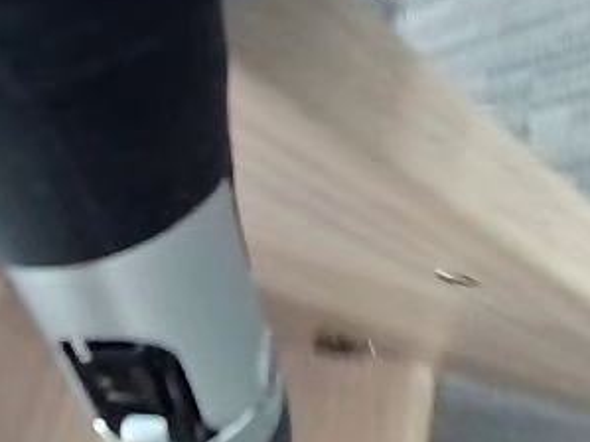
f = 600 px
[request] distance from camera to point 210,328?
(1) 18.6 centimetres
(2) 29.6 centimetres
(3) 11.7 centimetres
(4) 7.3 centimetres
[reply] 4
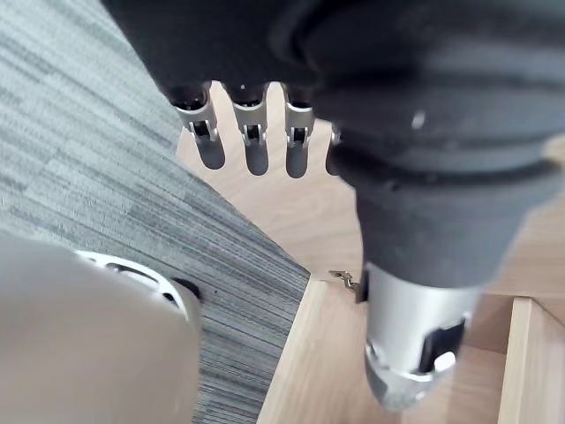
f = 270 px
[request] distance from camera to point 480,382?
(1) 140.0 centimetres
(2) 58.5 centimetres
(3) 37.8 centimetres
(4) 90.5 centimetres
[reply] 2
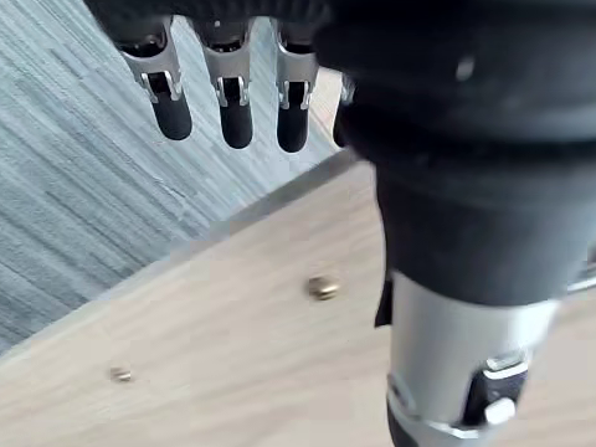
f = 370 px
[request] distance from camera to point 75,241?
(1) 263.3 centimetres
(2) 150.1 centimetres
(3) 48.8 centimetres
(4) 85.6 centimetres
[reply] 4
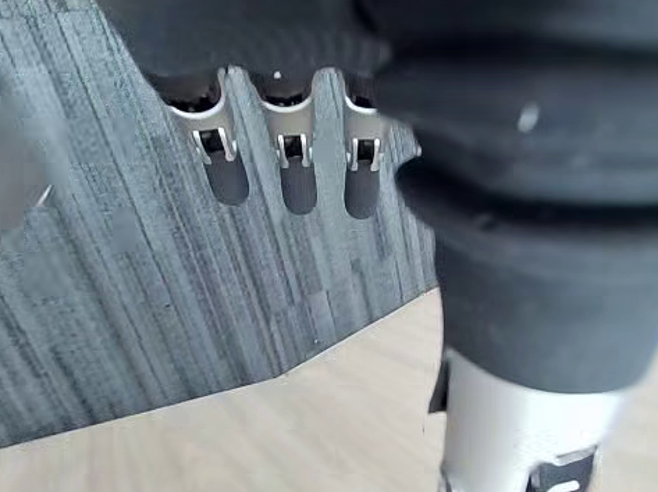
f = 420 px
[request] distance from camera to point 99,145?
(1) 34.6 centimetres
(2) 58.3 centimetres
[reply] 2
